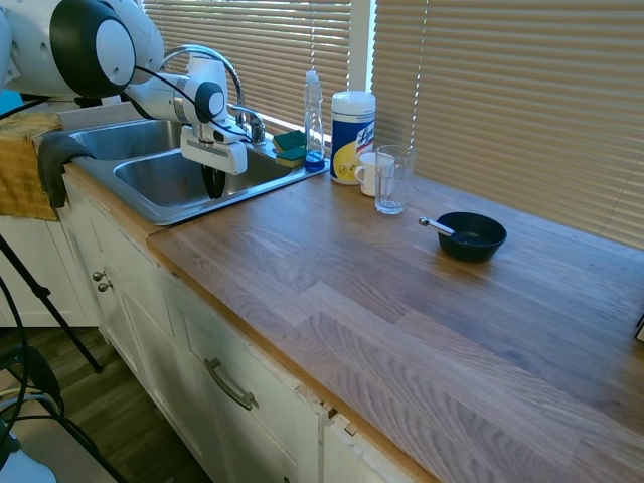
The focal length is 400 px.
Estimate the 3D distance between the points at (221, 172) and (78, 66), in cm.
59.2
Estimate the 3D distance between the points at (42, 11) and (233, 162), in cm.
53.7
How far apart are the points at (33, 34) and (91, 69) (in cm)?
6.1
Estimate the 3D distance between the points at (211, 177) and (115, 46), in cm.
60.4
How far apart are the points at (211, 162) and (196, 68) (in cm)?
22.6
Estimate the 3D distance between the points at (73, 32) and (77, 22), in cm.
1.1
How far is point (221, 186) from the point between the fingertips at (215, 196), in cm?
3.8
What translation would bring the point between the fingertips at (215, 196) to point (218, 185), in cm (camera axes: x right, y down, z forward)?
1.7, -2.5, -3.3
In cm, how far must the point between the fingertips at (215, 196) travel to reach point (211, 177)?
5.5
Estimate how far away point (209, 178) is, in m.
1.026
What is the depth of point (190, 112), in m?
0.813
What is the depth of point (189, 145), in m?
1.007
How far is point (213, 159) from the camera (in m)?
0.977
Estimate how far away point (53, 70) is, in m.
0.425
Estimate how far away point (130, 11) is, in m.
0.528
